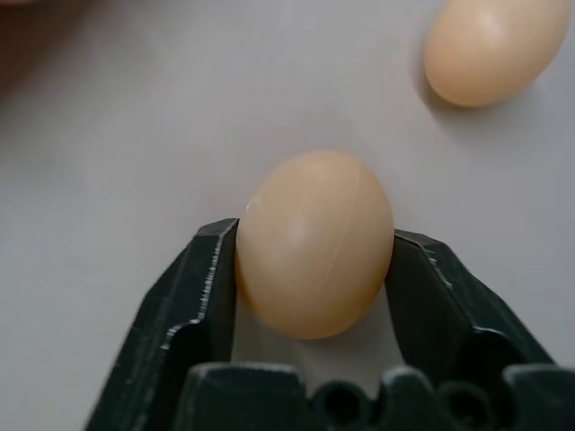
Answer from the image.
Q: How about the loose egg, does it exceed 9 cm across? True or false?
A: False
